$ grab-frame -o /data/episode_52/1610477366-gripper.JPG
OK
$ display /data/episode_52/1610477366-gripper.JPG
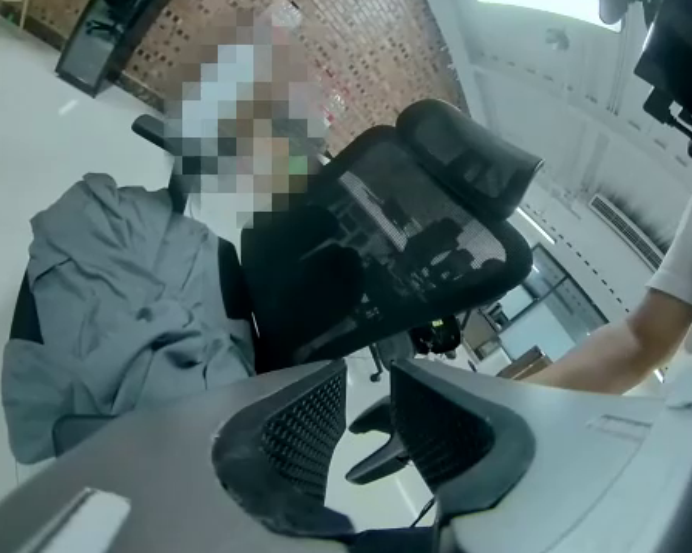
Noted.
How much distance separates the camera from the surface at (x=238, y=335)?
0.49m
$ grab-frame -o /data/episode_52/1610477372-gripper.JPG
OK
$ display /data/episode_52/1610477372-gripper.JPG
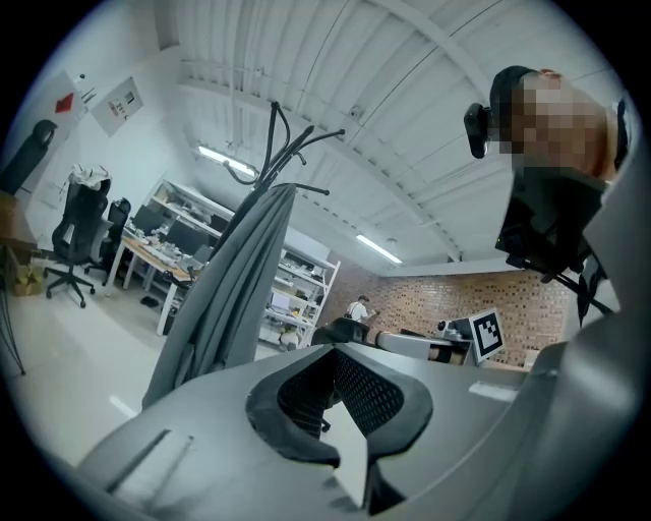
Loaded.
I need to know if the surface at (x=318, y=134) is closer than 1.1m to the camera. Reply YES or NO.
NO
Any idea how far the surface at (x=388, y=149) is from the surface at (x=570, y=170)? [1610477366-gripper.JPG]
3.19m
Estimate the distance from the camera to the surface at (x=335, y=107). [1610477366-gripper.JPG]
1.64m
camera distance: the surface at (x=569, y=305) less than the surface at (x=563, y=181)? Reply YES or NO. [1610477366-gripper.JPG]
NO
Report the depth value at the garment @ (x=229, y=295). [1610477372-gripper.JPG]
0.27m
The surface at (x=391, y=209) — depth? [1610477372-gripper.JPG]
2.32m
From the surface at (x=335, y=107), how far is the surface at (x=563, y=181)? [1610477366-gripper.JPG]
3.13m
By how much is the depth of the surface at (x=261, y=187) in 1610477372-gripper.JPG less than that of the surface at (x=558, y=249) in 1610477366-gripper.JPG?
3.20m
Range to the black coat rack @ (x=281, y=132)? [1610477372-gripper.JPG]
1.66m
